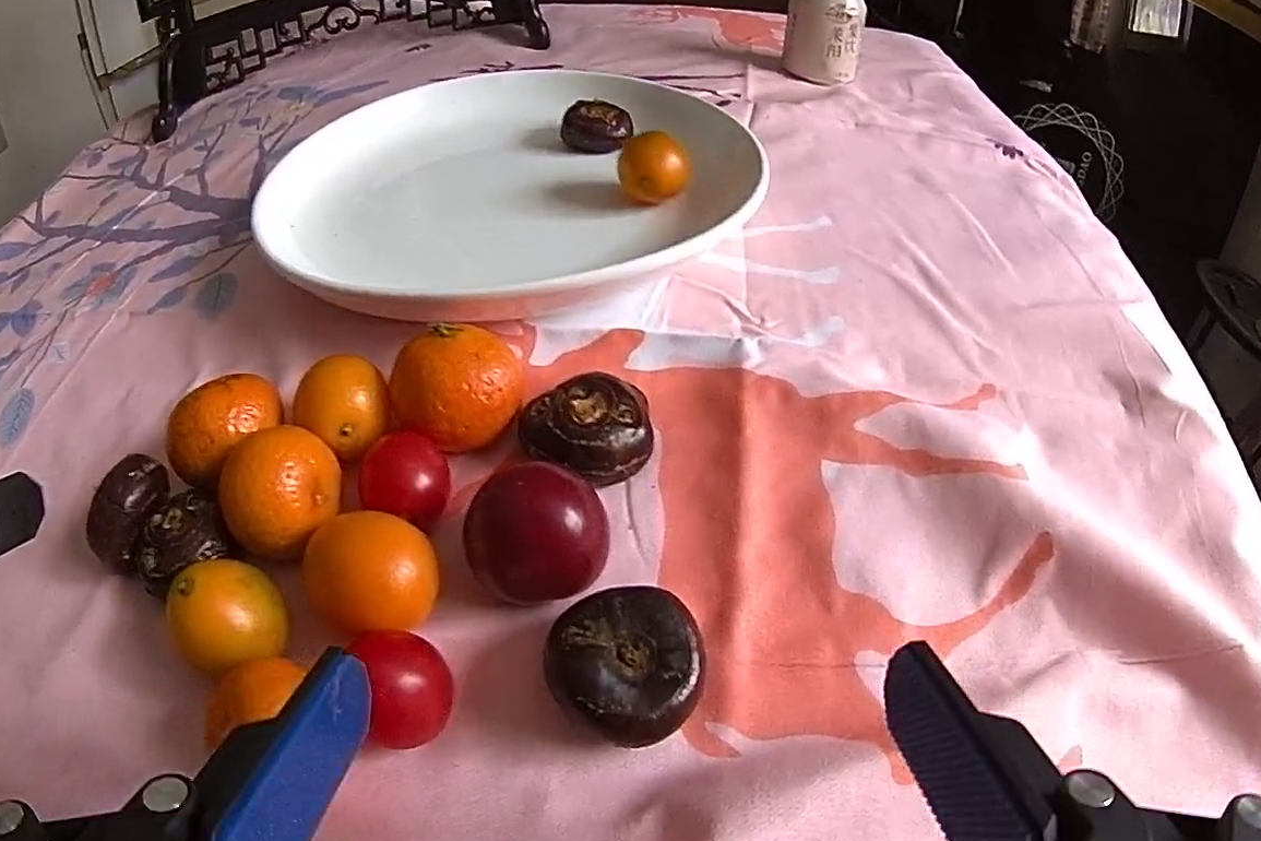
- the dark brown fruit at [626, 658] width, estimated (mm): 39
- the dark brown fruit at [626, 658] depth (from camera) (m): 0.156
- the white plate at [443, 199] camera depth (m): 0.321
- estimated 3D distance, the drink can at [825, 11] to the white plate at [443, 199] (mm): 350
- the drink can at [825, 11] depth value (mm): 426
